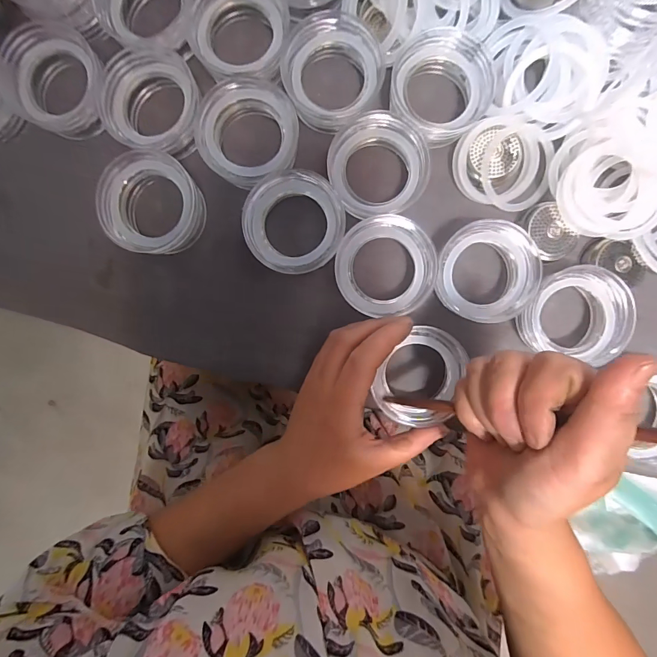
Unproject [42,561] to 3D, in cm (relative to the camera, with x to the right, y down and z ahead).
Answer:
(-19.8, 16.2, 26.5)

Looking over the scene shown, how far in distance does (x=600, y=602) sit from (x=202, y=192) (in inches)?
14.28

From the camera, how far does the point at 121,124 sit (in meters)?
0.27

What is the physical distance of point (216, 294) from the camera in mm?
304

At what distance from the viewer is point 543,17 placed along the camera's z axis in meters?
0.25

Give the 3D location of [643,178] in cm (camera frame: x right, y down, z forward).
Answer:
(21.4, -10.2, 26.0)

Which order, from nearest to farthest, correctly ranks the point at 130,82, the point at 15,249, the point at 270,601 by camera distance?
the point at 270,601 < the point at 130,82 < the point at 15,249

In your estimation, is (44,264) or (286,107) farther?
(44,264)

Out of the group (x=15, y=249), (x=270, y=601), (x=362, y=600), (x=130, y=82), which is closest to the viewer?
(x=270, y=601)

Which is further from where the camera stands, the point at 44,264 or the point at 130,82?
the point at 44,264

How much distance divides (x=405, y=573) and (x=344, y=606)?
0.06 m

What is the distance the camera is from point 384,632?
0.769ft

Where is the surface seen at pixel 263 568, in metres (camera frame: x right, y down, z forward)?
(-0.041, 0.151, 0.240)

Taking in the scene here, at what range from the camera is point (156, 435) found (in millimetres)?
423

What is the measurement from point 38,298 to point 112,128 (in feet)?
0.60

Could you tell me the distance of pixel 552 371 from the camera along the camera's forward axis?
0.17m

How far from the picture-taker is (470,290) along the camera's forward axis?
0.29 meters

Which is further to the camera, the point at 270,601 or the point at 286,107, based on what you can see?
the point at 286,107

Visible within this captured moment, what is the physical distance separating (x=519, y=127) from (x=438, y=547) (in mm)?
356

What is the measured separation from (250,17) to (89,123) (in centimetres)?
13.9

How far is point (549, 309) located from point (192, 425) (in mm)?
363

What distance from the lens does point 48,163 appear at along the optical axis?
1.052 ft

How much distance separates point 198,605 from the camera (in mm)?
216
